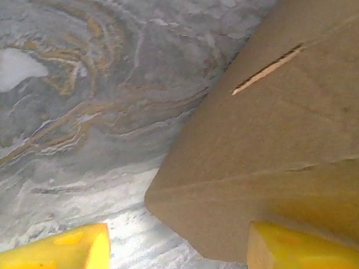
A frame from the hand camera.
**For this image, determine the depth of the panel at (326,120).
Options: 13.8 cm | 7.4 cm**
7.4 cm

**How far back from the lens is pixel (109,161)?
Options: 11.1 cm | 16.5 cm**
16.5 cm

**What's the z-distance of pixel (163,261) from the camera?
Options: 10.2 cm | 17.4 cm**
17.4 cm

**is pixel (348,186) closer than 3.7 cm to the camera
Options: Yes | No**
No

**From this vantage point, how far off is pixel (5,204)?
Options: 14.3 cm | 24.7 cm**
14.3 cm

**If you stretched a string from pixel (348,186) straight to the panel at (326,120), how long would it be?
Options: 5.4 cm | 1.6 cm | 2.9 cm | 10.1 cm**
1.6 cm

